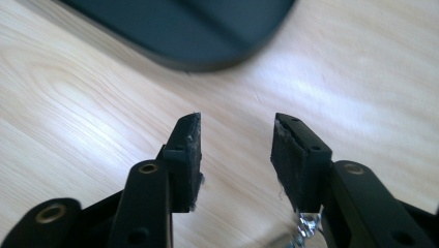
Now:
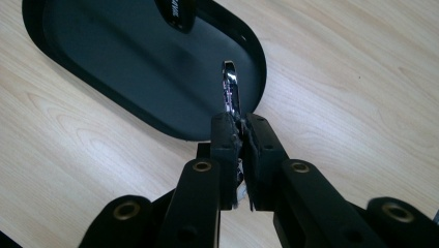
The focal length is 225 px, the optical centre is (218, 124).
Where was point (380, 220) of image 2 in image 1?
on the gripper
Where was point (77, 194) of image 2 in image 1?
[36, 159]
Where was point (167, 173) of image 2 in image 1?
[162, 121]
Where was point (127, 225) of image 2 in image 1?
on the gripper
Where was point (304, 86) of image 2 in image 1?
out of view
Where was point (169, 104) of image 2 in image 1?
[160, 23]
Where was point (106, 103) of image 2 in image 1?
[70, 28]
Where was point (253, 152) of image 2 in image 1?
on the gripper
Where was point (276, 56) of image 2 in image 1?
out of view
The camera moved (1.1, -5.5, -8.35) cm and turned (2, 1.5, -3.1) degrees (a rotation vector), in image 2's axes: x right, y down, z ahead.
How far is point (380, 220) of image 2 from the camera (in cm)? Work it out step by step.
In image 1: it moves with the camera, so can't triangulate
Estimated depth ≈ 5.6 cm
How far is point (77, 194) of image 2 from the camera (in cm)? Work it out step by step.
In image 1: (36, 159)
Lens distortion: small
Without the rotation = (36, 159) rotated by (-2, -1.5, 3.1) degrees = (23, 158)
Shift in x = 23 - 77 = -54 px
Pixels from centre = 23 - 218 = -195 px
Depth = (focal length × move right - pixels from centre × move ahead) / shift = (225 × 1.1 - (-195) × (-8.35)) / (-54) = (247.5 - 1628.25) / (-54) = -1380.75 / (-54) = 25.6 cm
